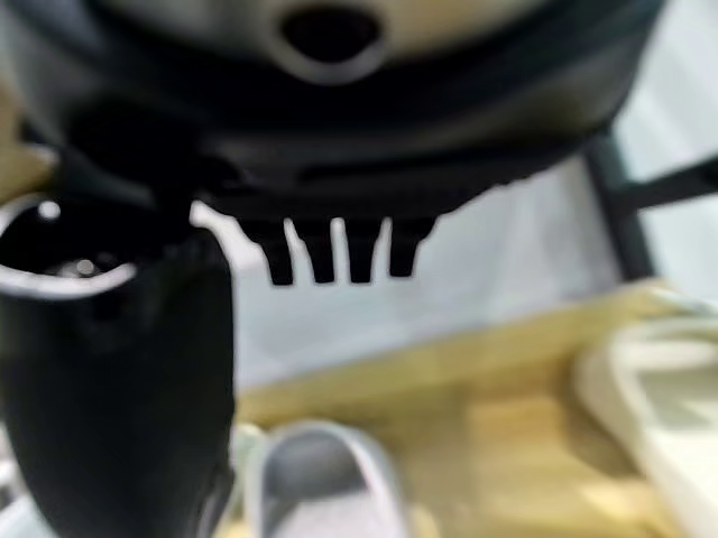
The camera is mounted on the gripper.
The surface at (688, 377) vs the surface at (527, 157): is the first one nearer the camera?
no
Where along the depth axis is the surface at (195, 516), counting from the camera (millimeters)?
approximately 83 mm
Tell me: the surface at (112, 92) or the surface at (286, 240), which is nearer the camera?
the surface at (112, 92)
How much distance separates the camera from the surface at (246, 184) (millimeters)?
approximately 61 mm
